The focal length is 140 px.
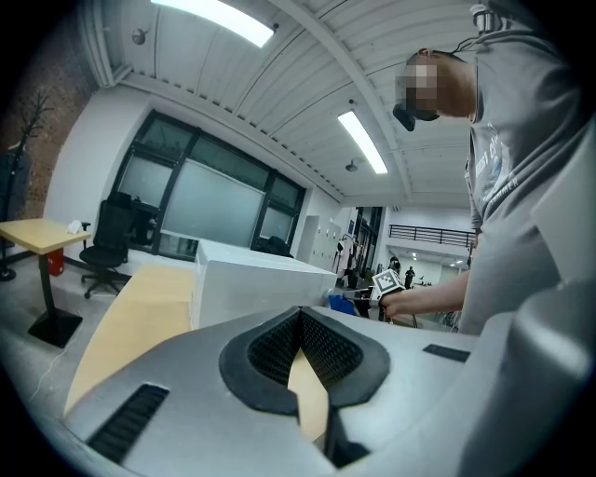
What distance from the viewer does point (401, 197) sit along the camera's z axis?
294.0 cm

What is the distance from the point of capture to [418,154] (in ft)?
5.464

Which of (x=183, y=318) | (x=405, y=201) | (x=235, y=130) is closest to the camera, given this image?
(x=183, y=318)

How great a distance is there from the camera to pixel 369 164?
7.933 feet

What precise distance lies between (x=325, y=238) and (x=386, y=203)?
6.107 ft

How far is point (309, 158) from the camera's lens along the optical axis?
2791mm

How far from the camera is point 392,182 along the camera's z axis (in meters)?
2.681

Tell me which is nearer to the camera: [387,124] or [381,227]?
[387,124]

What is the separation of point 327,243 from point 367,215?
3061 millimetres

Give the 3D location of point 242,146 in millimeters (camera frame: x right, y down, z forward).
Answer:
(-1098, -1737, 2299)

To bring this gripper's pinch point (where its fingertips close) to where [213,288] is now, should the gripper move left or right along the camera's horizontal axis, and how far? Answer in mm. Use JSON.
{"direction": "left", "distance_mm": 182}

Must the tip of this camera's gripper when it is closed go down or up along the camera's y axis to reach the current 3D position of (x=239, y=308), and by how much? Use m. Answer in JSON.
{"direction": "down", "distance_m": 0.110}

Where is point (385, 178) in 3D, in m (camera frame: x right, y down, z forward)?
(1.832, -1.289, 2.652)

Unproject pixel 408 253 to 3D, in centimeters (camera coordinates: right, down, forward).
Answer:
(503.0, 74.8, 561.6)

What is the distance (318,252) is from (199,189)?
264.7 cm

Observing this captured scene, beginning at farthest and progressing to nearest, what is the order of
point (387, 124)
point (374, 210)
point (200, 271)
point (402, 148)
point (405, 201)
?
point (374, 210), point (405, 201), point (402, 148), point (387, 124), point (200, 271)

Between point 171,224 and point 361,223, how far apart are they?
555.4cm

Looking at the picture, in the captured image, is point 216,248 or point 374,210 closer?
point 216,248

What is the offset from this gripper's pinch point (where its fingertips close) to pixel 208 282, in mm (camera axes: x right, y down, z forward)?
(-188, 35, 130)

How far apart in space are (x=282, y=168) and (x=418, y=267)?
6785 mm

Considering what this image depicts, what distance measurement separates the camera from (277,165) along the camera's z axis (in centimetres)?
278.5

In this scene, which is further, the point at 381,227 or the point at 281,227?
the point at 381,227

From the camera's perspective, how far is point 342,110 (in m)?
1.457

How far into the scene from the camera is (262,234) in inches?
118.45

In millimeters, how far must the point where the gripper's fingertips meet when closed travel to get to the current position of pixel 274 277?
252

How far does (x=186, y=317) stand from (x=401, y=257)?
24.708 ft

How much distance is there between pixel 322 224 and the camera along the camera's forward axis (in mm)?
3054
